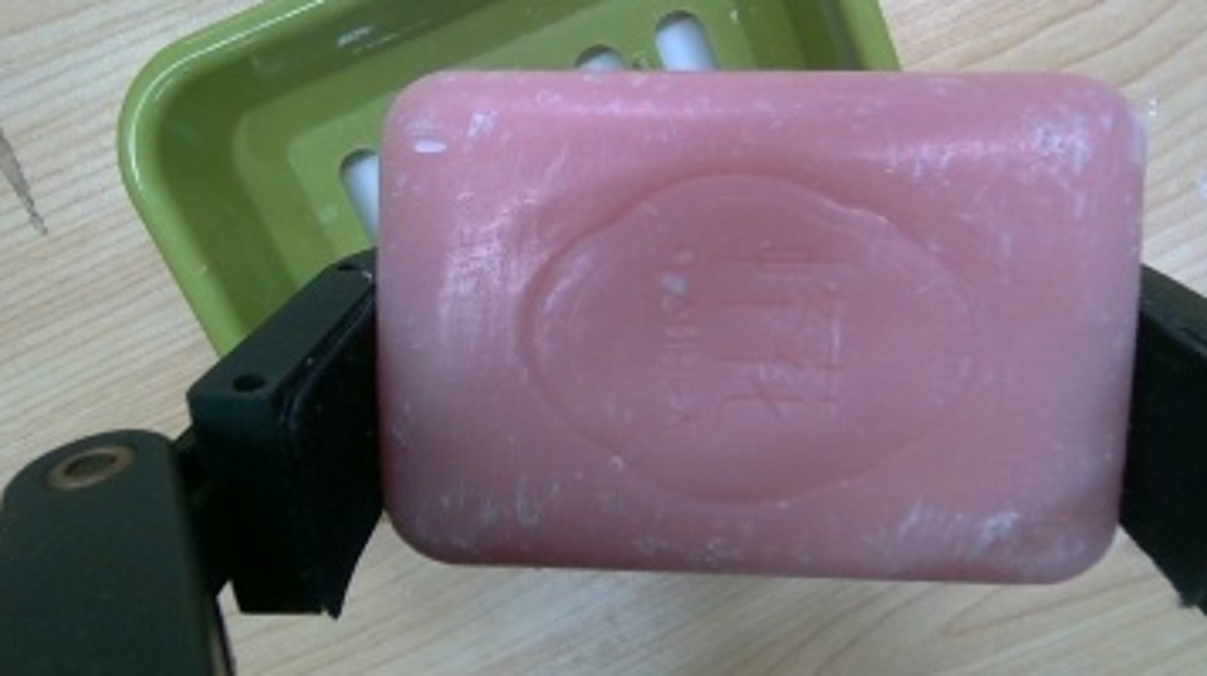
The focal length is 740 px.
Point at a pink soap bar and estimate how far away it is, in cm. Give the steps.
Location: (762, 285)
Opposite edges: (379, 322), (1133, 328)
Size in the image = sqrt((1133 - 379)**2 + (328 - 322)**2) = 754 px
Physical size ~ 7.4 cm
Depth = focal length * physical size / size in the image = 740 * 7.4 / 754 = 7.3 cm
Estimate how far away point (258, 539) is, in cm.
6.7
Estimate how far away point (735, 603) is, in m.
0.182
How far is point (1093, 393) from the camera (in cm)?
7.1
